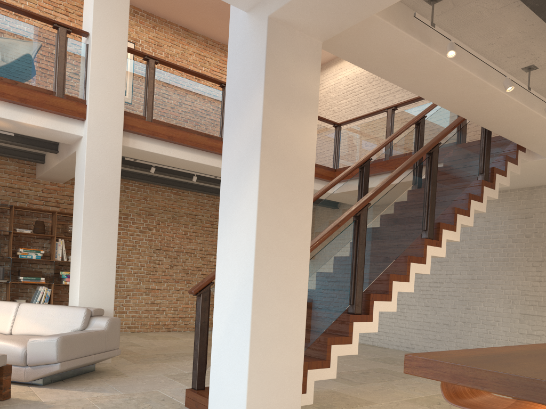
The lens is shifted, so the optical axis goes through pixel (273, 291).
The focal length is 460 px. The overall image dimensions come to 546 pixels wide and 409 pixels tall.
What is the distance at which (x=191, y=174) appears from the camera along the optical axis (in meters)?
8.23

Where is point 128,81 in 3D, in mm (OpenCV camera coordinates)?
(-1904, -2767, 6137)

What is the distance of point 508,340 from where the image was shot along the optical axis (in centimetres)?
735

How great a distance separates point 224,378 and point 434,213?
2.89 metres

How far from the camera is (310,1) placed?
8.55ft

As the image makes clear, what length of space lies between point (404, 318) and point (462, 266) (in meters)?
1.51

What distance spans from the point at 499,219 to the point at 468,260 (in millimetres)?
828

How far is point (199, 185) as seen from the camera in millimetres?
9277

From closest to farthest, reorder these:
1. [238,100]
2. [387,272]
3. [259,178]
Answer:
[259,178]
[238,100]
[387,272]

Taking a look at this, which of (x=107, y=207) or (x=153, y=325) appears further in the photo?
(x=153, y=325)

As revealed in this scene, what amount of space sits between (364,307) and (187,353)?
3.71 metres

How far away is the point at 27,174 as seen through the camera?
8.06 m

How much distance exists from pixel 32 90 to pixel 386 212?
169 inches

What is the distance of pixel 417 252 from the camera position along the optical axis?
464 centimetres

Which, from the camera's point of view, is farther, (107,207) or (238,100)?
(107,207)

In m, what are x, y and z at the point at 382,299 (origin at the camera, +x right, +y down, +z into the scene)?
(0.99, 0.08, 4.23)

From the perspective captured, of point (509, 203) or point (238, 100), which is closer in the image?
point (238, 100)

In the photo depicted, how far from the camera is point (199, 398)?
3.97 metres

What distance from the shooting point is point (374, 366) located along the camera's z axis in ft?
22.8

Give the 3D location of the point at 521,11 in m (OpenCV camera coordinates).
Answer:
(1.64, -1.85, 3.07)

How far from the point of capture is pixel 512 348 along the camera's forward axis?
6.85 ft

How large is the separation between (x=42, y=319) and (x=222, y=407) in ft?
10.7

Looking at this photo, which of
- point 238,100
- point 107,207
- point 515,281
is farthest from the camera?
point 515,281
